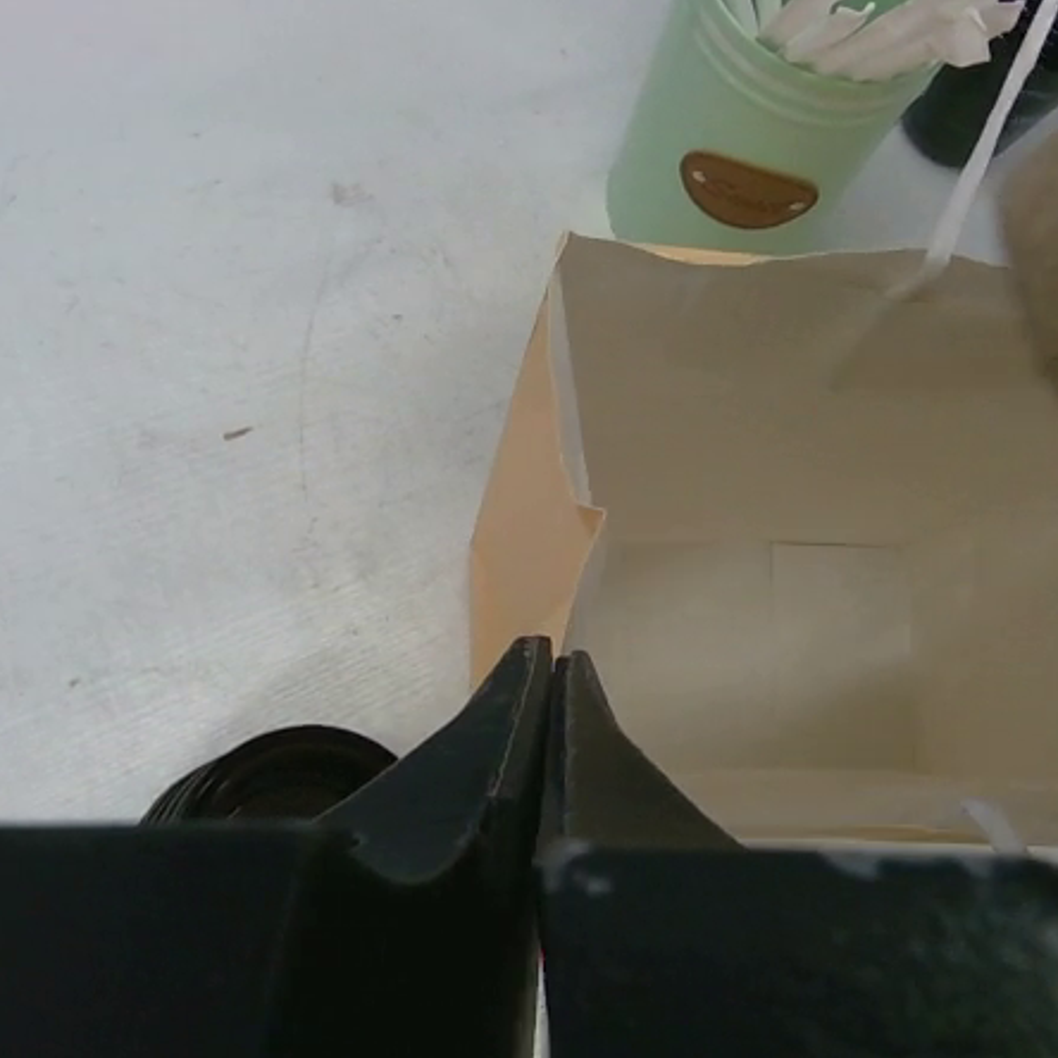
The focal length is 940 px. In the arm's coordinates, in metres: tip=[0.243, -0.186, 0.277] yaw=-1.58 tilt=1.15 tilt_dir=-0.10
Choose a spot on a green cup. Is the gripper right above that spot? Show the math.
Green cup: pixel (744, 148)
Going straight down, the gripper lands at: (460, 754)
Offset right in the picture ≈ 0.092 m
Offset up in the picture ≈ 0.225 m
Picture right, in the arm's axes = (cos(yaw), sin(yaw)) = (cos(-1.58), sin(-1.58)) = (-0.009, -1.000)
Picture up, in the arm's axes = (-sin(yaw), cos(yaw)) = (1.000, -0.009)
Move = offset right × picture right + offset up × picture up = 0.092 × (-0.009, -1.000) + 0.225 × (1.000, -0.009) = (0.224, -0.094) m
Goal = tip + move = (0.243, -0.186) + (0.224, -0.094) = (0.467, -0.280) m
Length of the move = √(0.224² + (-0.094)²) = 0.243 m
Lined up (within 0.02 m)? 0.243 ≥ 0.02, so no
